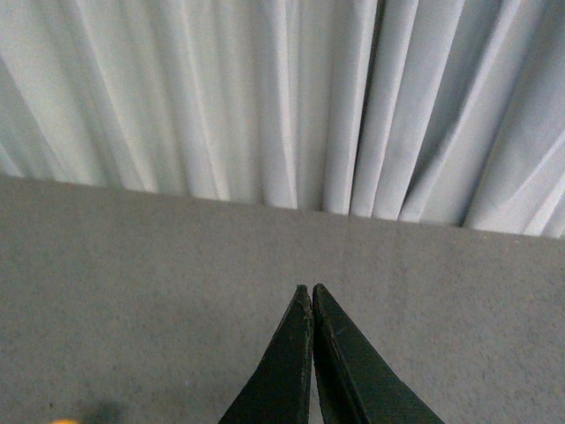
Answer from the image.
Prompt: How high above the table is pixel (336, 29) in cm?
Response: 27.2

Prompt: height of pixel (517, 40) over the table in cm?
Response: 26.6

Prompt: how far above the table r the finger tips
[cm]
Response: 25.0

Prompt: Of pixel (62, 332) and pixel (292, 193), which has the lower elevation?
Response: pixel (62, 332)

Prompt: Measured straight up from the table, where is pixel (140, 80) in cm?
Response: 19.7

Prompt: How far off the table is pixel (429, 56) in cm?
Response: 25.1

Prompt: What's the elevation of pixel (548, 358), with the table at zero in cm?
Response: 0.0

